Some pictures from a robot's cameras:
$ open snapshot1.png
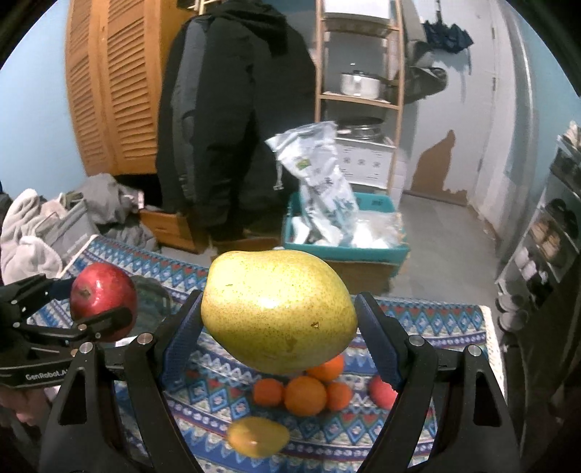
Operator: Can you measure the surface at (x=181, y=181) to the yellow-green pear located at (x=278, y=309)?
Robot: 28 inches
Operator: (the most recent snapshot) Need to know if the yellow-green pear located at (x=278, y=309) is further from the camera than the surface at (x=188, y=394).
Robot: No
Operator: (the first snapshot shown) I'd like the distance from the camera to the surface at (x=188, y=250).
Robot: 40 inches
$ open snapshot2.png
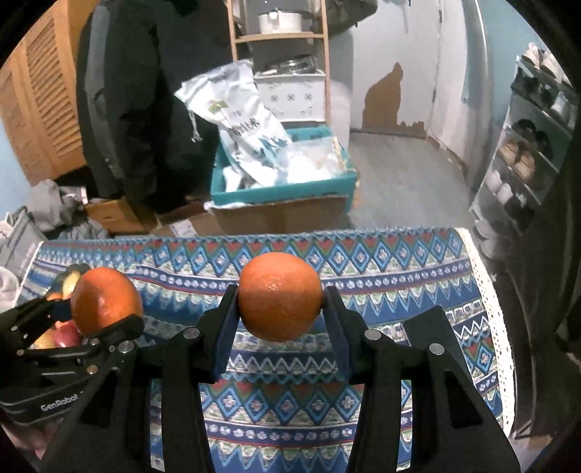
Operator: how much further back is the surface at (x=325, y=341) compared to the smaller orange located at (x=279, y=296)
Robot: 7 inches
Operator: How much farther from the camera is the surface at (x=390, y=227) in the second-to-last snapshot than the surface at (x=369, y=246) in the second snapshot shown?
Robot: 9 inches
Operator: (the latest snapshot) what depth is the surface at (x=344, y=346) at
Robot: 3 inches
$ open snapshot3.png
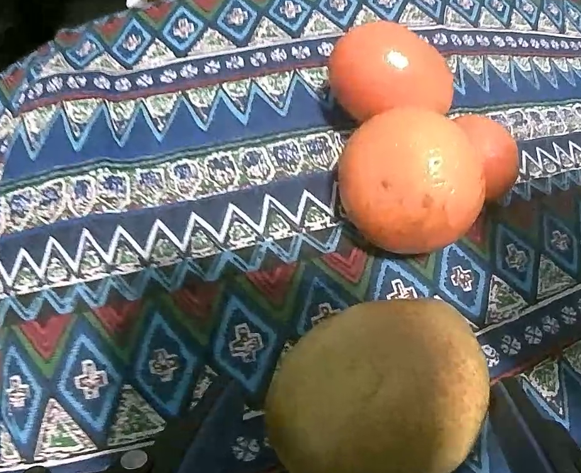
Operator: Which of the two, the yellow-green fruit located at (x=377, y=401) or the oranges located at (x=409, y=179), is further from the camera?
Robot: The oranges
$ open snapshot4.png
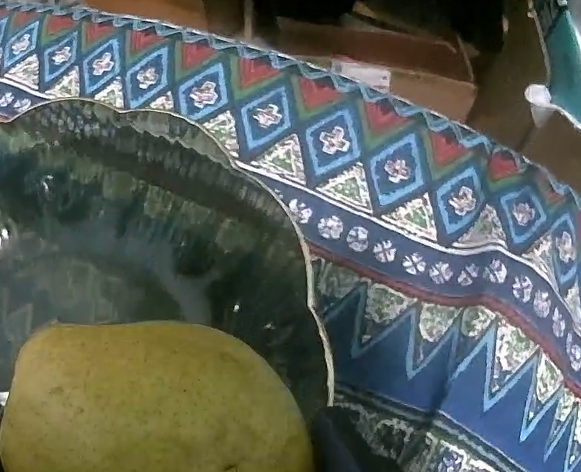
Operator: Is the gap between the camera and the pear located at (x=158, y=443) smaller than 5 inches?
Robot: Yes
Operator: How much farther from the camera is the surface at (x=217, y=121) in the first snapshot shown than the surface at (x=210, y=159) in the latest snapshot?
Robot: 14 inches
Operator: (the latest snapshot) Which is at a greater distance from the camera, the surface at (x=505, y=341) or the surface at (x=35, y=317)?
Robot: The surface at (x=35, y=317)
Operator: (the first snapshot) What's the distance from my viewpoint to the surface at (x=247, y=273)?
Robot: 4 inches
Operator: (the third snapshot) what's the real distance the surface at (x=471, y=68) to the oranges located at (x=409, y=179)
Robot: 6 inches
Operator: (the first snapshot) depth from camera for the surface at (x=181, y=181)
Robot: 26 inches
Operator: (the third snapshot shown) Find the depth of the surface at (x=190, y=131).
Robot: 8 inches
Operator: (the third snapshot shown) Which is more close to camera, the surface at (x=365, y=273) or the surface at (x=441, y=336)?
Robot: The surface at (x=441, y=336)
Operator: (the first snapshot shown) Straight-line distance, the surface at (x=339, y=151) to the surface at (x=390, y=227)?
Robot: 12 inches
